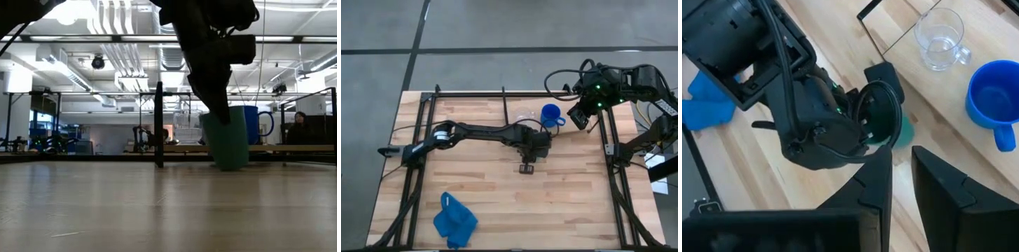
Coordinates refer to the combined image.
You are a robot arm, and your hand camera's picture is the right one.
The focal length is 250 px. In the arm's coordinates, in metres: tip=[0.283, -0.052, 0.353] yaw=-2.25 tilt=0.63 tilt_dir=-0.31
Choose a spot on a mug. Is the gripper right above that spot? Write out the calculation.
Mug: at (1003, 91)
Spot straight below the gripper: (939, 167)
Offset right in the image ≈ 0.107 m
Offset up in the image ≈ 0.120 m
Image right, in the arm's axes = (cos(yaw), sin(yaw)) = (cos(-2.25), sin(-2.25)) = (-0.628, -0.778)
Image up, in the arm's axes = (-sin(yaw), cos(yaw)) = (0.778, -0.628)
Move = offset right * image right + offset up * image up = 0.107 * (-0.628, -0.778) + 0.120 * (0.778, -0.628) = (0.026, -0.159) m
Goal = tip + move = (0.283, -0.052) + (0.026, -0.159) = (0.309, -0.211) m
Distance to move = sqrt(0.026^2 + (-0.159)^2) = 0.161 m
Lined up (within 0.02 m)? 0.161 >= 0.02, so no
